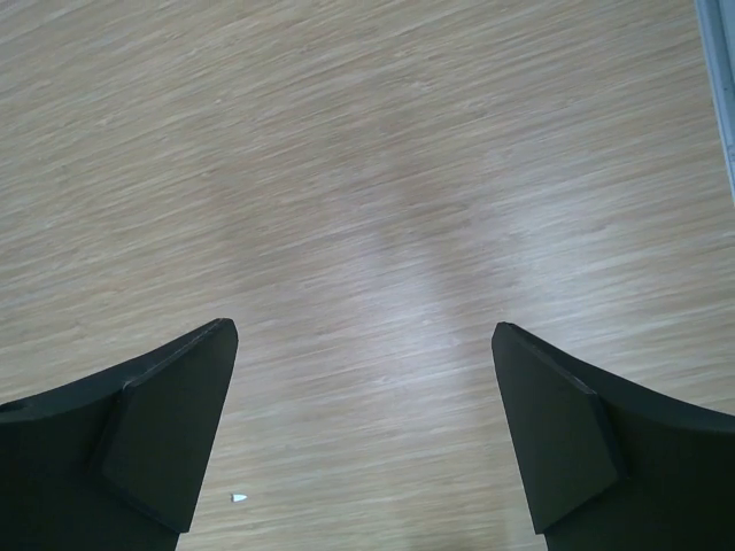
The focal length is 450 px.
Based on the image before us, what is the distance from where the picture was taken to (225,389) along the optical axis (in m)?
0.140

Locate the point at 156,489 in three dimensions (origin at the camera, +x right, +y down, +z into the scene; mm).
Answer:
(-45, 46, 95)

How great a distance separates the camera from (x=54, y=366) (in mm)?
411

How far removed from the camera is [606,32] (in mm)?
297

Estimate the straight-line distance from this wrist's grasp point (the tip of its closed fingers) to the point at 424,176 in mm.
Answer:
207

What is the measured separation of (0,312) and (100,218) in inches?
5.63

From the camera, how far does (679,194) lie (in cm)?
30.5

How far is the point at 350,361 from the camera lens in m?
0.363

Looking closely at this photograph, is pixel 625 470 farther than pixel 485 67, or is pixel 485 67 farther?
pixel 485 67

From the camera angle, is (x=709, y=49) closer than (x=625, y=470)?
No

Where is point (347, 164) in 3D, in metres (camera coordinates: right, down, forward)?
(-0.016, -0.083, 0.339)

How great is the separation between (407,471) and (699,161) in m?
0.315

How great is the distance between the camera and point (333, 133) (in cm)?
33.6

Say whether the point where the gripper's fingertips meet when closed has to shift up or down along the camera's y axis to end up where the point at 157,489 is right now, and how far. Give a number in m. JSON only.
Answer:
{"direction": "down", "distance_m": 0.028}

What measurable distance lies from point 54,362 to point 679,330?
1.713ft

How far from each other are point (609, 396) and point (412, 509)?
0.341m

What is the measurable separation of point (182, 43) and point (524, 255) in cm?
30.7

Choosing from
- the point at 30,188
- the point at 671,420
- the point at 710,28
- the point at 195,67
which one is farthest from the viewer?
the point at 30,188

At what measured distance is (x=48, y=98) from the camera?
369 millimetres

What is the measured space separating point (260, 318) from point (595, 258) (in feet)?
0.856

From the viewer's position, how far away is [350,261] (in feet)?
1.148

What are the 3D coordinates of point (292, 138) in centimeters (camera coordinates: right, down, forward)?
(-5.9, -10.4, 34.2)

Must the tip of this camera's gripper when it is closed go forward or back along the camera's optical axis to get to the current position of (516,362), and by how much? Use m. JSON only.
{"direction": "back", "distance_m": 0.023}

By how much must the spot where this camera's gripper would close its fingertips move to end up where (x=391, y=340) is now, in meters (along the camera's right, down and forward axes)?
(0.020, 0.033, 0.206)

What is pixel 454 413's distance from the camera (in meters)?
0.356

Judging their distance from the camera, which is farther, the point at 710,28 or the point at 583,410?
the point at 710,28

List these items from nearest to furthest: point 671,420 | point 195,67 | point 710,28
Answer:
point 671,420 → point 710,28 → point 195,67
